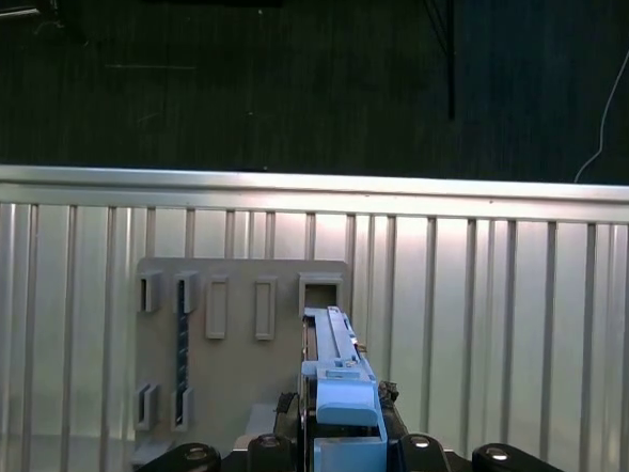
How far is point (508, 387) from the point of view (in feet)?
1.377

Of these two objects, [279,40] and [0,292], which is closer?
[0,292]

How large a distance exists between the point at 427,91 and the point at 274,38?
0.465m

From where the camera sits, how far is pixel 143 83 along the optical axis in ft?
3.973

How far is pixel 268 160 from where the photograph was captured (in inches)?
47.70

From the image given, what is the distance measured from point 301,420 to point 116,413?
0.361 meters

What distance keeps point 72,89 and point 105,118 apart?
0.130 metres

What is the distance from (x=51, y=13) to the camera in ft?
3.526

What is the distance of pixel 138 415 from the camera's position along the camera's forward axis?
1.265ft

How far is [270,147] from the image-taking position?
1212 mm

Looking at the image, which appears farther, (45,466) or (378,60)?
(378,60)

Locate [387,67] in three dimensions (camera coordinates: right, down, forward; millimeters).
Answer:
(208, -483, 1214)

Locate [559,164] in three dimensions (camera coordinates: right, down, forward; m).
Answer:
(0.709, -0.206, 1.228)

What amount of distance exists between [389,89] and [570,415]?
99.6 centimetres

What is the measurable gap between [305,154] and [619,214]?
2.898ft

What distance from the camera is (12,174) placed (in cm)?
41.2

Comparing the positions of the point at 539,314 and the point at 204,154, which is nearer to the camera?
the point at 539,314

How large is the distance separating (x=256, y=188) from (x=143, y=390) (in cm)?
21.9

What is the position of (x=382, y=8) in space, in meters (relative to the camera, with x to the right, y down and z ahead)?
(0.197, -0.658, 1.215)

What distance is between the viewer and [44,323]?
16.28 inches

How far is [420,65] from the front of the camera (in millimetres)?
1216
